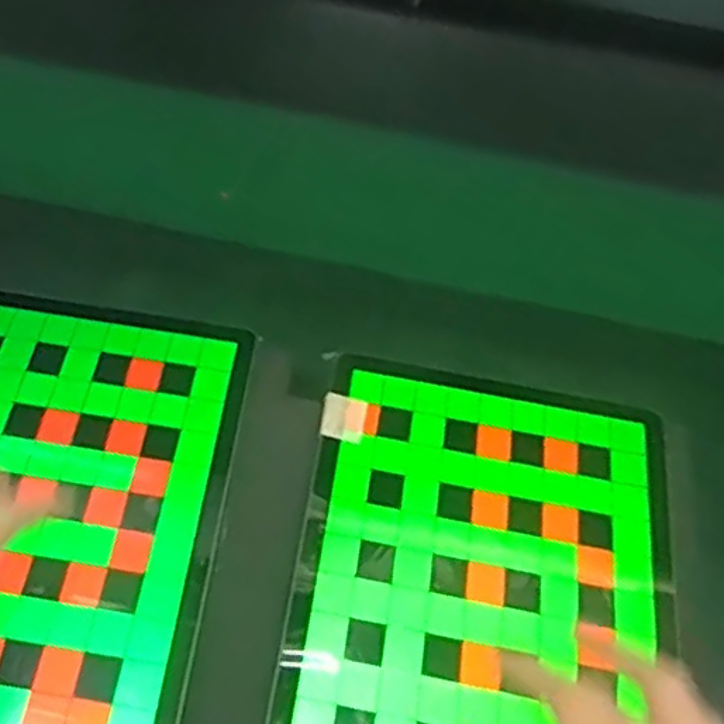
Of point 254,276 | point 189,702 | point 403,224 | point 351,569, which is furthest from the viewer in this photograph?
point 403,224

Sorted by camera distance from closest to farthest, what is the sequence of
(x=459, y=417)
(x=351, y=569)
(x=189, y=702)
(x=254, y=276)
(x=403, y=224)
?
(x=189, y=702) < (x=351, y=569) < (x=459, y=417) < (x=254, y=276) < (x=403, y=224)

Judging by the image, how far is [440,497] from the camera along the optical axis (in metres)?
0.397

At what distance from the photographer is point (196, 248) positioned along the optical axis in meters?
0.501

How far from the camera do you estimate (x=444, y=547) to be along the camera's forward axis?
1.257 feet

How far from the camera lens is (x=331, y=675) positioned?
1.132 ft

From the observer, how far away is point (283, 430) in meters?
0.407

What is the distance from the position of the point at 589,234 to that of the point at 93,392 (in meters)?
0.332

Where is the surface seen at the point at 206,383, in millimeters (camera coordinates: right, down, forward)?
(-77, 11, 410)

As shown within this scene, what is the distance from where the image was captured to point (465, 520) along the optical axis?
1.286ft

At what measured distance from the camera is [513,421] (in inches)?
16.76

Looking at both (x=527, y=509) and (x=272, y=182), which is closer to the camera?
(x=527, y=509)

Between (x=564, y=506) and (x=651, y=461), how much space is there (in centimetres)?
5.3

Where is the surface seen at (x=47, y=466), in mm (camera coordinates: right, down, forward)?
(-144, 48, 374)

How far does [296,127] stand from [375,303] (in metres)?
0.147

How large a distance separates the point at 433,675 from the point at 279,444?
0.124m

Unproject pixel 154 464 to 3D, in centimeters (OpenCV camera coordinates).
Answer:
(-9.7, 4.8, 38.4)

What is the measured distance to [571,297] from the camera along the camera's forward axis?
55.8 centimetres

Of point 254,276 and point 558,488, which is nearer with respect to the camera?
point 558,488

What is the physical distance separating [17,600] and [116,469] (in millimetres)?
71

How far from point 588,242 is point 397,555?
0.274 meters

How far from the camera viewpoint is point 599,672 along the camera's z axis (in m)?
0.359
